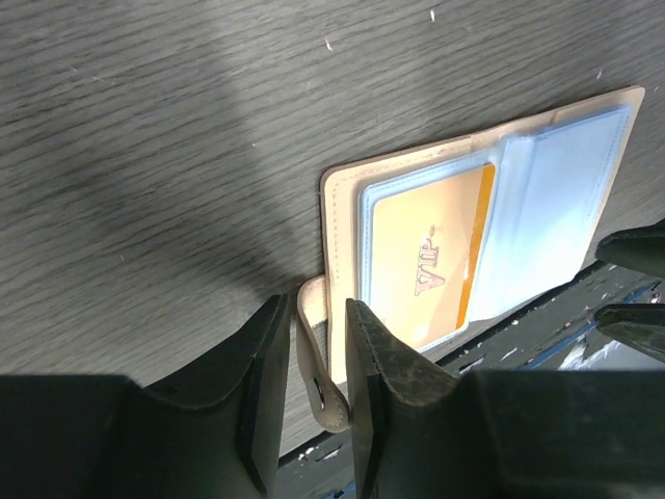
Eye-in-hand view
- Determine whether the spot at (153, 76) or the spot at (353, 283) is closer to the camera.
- the spot at (153, 76)
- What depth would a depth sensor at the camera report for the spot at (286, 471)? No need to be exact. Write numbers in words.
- two hundred twenty-three millimetres
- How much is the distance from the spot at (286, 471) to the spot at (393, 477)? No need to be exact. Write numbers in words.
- one hundred eighty-three millimetres
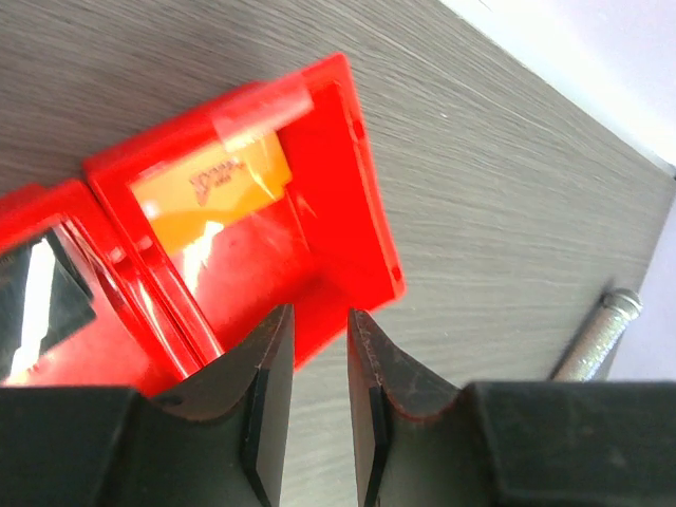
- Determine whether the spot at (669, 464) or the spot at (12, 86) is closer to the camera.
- the spot at (669, 464)
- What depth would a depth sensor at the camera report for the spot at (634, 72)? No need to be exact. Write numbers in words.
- four hundred twenty-three millimetres
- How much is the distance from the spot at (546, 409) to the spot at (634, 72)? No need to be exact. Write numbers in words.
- four hundred ninety-nine millimetres
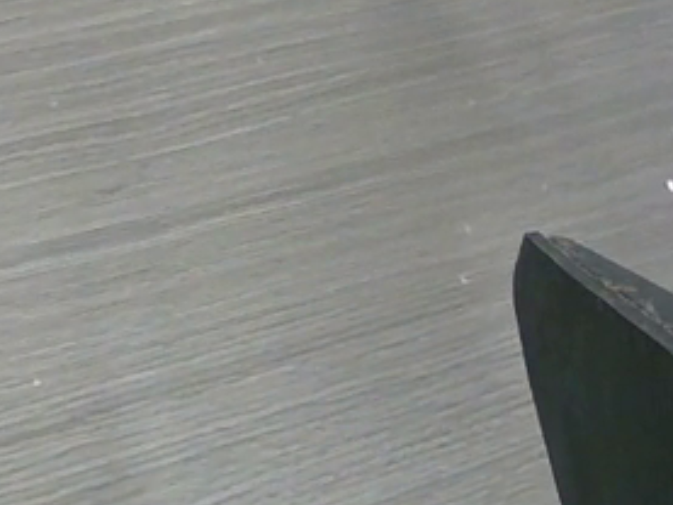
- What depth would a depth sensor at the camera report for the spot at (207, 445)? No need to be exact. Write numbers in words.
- three hundred eighty-eight millimetres
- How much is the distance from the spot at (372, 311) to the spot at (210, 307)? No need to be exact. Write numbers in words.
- sixty-five millimetres
